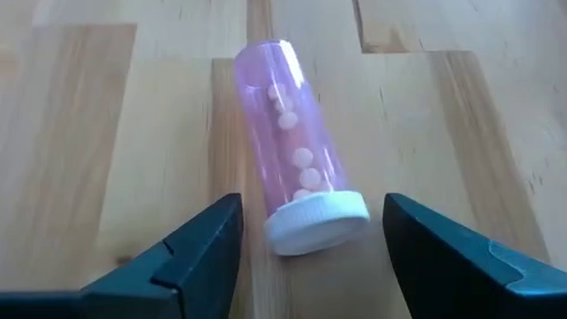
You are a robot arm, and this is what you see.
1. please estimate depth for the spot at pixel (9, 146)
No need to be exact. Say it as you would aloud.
One hundred twenty-six millimetres
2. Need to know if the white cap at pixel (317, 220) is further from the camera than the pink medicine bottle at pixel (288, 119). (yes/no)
No
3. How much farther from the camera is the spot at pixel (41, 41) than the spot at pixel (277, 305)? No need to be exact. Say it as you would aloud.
Forty-five millimetres
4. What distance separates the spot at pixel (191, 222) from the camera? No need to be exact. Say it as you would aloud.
Eighty-five millimetres
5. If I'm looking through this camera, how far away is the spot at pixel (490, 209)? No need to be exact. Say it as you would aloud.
One hundred fifteen millimetres
